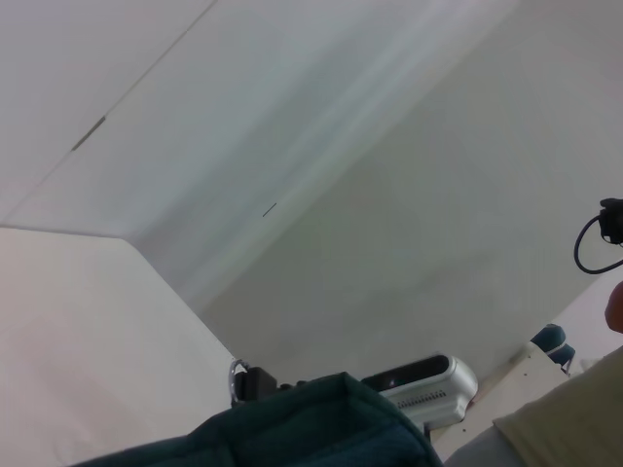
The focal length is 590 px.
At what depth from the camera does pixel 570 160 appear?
1.447 meters

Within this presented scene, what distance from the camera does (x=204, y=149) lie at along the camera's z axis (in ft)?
2.389

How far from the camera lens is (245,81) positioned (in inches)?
26.11

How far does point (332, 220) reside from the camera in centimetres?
147.5

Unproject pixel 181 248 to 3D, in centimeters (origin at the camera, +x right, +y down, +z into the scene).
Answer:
(-20.4, 2.1, 97.6)

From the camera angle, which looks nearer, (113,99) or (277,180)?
(113,99)

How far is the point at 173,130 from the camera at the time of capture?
2.081 ft

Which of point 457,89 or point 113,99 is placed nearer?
point 113,99

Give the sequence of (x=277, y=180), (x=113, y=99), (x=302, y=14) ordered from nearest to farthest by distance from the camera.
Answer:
1. (x=113, y=99)
2. (x=302, y=14)
3. (x=277, y=180)

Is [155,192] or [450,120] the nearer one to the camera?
[155,192]

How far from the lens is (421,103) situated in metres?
1.450

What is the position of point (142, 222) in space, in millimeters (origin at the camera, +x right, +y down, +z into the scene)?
(-212, -18, 774)

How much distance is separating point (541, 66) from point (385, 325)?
730mm

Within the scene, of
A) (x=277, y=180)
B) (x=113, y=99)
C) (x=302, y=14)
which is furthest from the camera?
(x=277, y=180)

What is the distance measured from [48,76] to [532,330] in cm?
134.2

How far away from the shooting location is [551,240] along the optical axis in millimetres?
1466

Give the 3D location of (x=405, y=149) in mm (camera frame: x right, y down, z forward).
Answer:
(247, -214, 1462)

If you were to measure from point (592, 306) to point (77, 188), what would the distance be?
1.569 m

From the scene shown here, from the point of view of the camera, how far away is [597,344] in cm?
173.9

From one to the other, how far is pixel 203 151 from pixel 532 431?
621 millimetres

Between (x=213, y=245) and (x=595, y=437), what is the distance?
2.245 ft

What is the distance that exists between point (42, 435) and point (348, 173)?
1138 millimetres

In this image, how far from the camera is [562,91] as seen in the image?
4.708 feet
